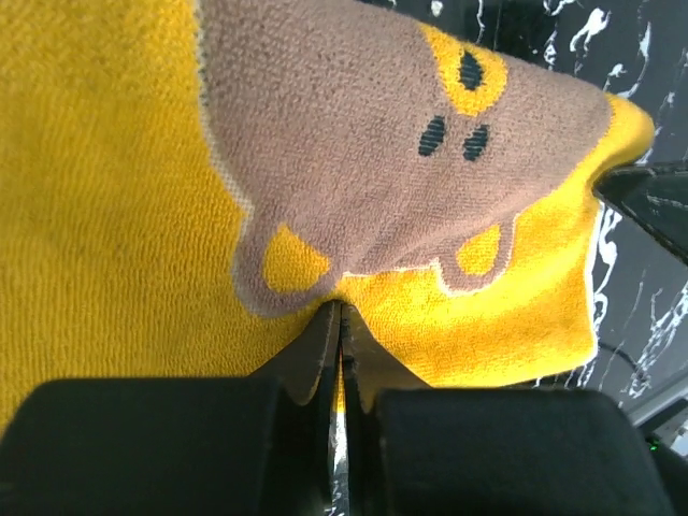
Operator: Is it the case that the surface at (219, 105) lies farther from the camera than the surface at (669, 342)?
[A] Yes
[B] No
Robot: [B]
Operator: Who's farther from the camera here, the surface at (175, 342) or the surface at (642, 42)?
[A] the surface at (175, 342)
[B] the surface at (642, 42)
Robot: [B]
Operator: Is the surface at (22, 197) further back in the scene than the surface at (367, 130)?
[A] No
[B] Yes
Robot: [A]
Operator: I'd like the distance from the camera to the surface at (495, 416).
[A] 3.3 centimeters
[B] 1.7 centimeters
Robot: [A]
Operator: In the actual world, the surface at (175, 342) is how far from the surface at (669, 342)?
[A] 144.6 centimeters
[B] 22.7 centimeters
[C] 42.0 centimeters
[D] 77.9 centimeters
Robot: [C]
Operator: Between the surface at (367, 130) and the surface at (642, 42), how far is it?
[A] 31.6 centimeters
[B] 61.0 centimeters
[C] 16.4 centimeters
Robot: [C]
